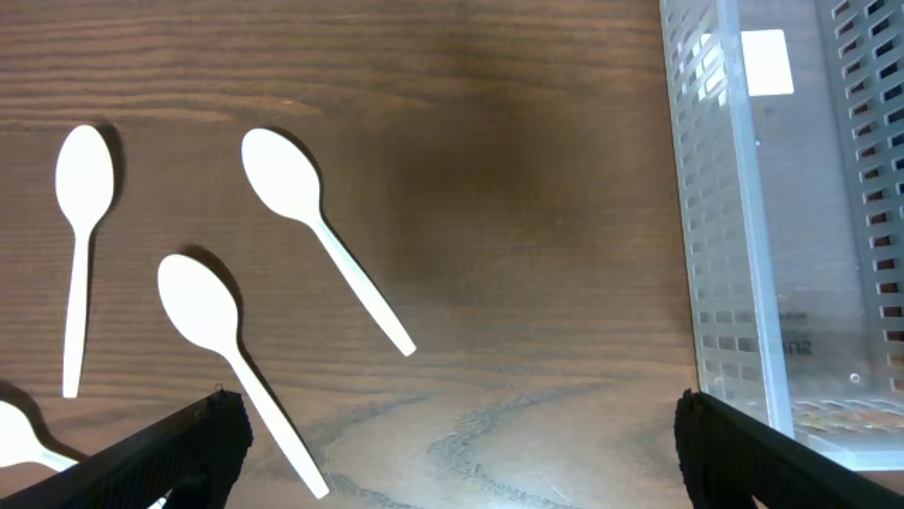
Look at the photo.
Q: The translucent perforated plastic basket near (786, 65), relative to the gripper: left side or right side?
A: right
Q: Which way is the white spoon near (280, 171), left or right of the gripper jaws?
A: left
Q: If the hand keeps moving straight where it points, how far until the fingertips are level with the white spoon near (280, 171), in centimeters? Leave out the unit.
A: 21.5
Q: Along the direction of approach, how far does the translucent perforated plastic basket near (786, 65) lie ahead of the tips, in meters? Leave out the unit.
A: 0.250
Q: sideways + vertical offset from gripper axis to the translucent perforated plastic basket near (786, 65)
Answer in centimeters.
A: 21.5 right; 5.3 up
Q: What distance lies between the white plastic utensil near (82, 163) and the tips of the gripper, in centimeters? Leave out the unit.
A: 32.7
